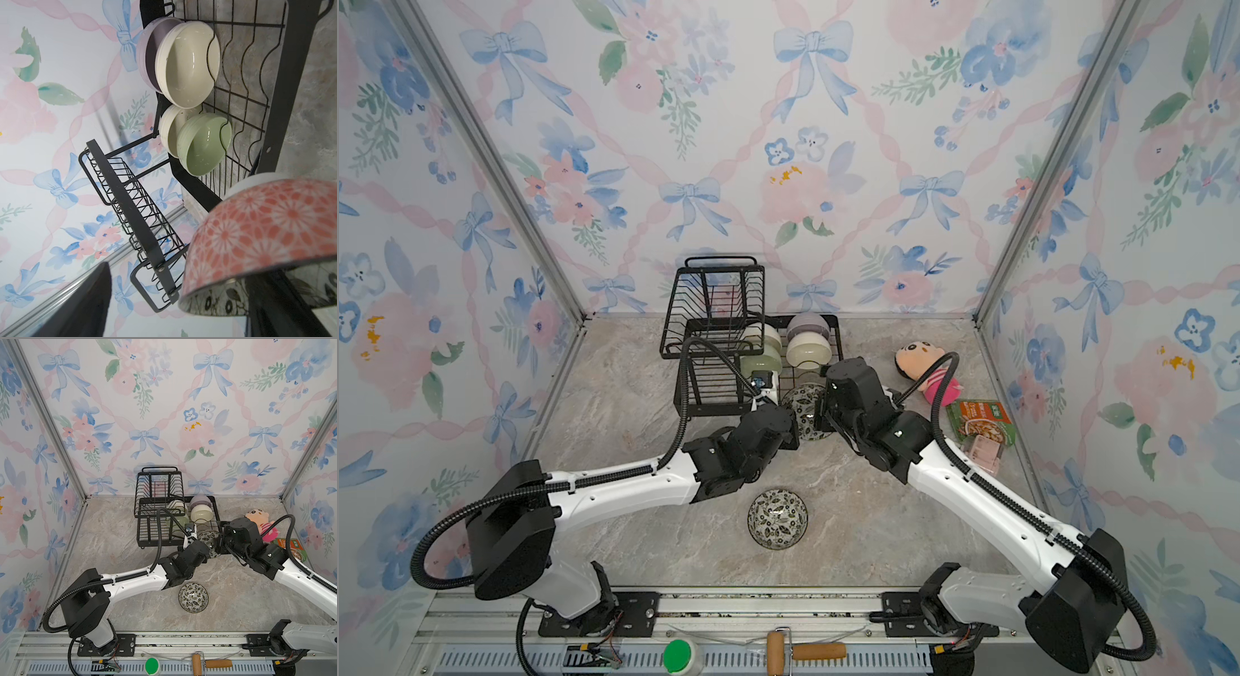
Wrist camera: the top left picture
lateral offset of the bowl near (x=307, y=224) from the gripper fingers?
[A] right by 4.2 centimetres [B] left by 4.2 centimetres
A

Does pointing the jaws straight at the bowl near (x=307, y=224) require an upward or a downward shift in the gripper camera image?
[A] down [B] up
B

